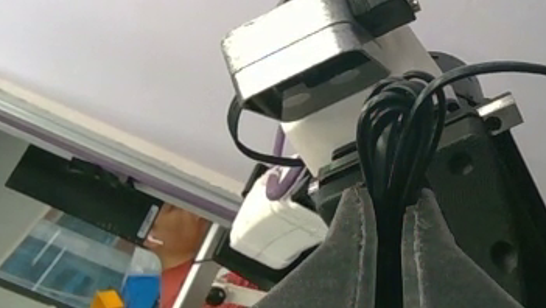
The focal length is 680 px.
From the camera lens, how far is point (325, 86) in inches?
8.54

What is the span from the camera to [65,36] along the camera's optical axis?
0.850m

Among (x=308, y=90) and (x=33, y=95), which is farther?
(x=33, y=95)

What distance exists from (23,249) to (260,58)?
3.563 m

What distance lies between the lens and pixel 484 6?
0.713 meters

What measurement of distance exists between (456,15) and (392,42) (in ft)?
1.788

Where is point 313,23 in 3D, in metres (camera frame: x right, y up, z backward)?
(0.012, 0.039, -0.201)

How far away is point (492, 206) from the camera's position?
209mm

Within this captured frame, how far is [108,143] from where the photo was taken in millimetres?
870

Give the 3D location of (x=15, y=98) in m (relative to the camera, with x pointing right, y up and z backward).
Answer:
(-0.304, 0.069, -0.886)

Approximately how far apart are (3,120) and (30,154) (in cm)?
12.9

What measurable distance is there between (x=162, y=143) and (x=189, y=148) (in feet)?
0.111

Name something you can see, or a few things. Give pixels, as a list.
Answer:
- coiled black cable (395,117)

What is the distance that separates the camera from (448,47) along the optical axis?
0.745 meters

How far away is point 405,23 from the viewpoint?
211 millimetres

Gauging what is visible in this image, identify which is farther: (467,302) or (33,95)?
(33,95)

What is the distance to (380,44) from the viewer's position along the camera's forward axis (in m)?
0.214
